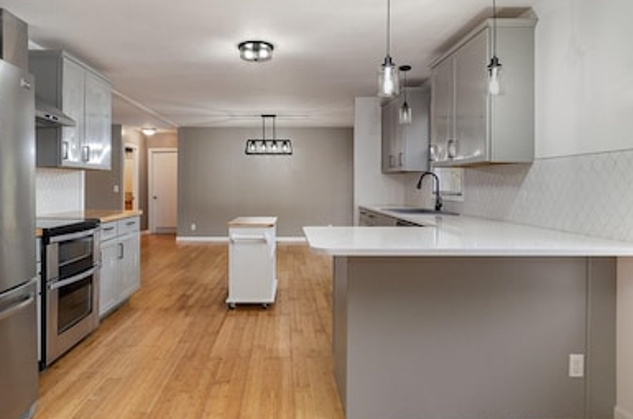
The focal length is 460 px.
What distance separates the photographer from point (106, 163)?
14.5ft

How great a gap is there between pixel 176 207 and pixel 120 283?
5.70 meters

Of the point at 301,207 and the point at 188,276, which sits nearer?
the point at 188,276

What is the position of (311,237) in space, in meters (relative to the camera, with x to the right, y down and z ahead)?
(-0.03, 0.13, 2.31)

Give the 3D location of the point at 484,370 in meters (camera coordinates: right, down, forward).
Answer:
(0.83, 0.79, 2.45)

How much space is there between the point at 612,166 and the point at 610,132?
0.18 meters

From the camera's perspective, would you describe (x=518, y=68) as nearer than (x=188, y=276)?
Yes

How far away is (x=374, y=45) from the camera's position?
3.82m

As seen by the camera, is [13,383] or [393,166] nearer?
[13,383]

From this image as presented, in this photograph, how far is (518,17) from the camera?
3268 millimetres

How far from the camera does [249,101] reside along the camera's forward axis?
6.41 m

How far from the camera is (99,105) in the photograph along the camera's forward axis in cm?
426

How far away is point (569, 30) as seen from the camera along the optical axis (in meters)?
2.70

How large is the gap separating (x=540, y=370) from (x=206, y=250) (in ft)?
21.3

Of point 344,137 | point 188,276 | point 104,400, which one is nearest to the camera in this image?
point 104,400

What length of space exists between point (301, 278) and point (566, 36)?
4073mm

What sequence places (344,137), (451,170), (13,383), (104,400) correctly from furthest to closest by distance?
1. (344,137)
2. (451,170)
3. (104,400)
4. (13,383)

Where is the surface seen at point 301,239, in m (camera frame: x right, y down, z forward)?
(-0.33, 0.56, 9.52)

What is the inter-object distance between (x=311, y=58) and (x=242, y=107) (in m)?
3.03

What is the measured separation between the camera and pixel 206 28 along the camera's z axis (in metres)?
3.33

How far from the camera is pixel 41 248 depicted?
289cm

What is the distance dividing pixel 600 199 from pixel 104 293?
11.9 ft

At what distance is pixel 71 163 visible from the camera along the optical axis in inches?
146
